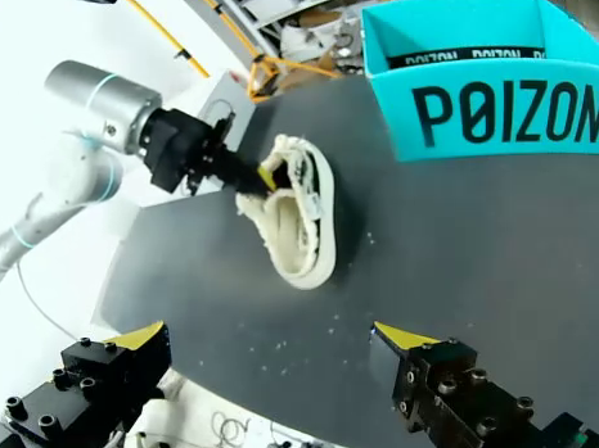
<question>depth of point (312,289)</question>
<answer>35.6 centimetres</answer>
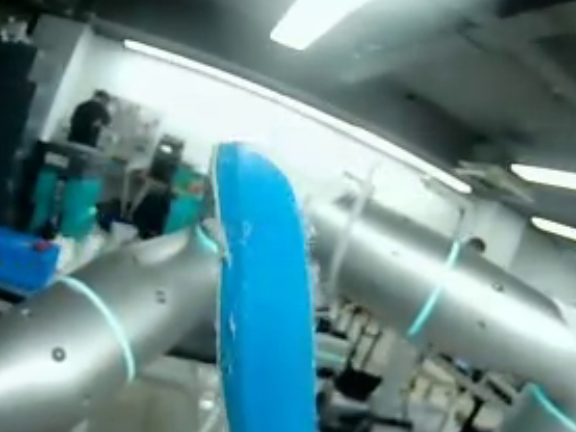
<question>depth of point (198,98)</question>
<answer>482.8 centimetres</answer>
